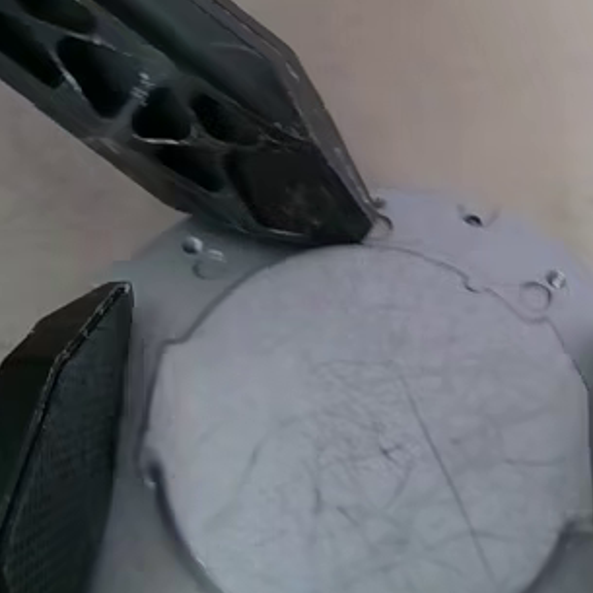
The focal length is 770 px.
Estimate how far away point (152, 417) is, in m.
0.092
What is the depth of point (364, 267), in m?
0.104
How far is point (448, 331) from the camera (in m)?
0.098
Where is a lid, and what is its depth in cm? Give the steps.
Location: (374, 446)
Opposite edges: (216, 585), (521, 319)
Apparent size = sqrt((521 - 216)^2 + (585 - 319)^2) = 405 px
Physical size: about 4.9 cm
Distance = focal length * physical size / apparent size = 770 * 4.9 / 405 = 9.3 cm
